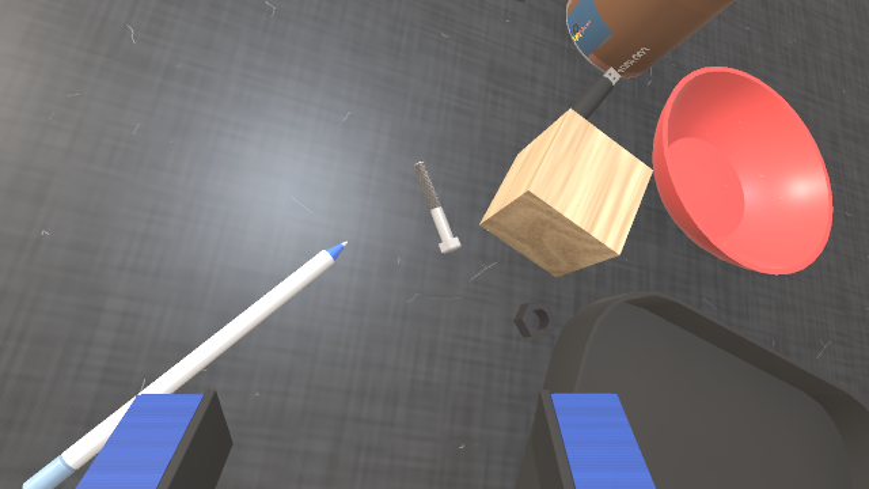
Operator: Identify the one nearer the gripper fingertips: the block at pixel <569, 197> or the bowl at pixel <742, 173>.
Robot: block
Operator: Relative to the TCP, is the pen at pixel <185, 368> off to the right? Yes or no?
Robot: no
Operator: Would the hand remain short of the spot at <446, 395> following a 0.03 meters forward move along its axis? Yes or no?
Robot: yes
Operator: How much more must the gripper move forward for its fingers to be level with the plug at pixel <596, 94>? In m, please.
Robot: 0.212
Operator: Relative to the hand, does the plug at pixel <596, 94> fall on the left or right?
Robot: right
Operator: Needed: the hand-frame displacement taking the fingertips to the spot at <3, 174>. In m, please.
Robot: left: 0.149, up: 0.006, forward: 0.105
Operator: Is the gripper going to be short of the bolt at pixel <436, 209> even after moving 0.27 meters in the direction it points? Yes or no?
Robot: no
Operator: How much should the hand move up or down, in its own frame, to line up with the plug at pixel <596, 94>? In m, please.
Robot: up: 0.008
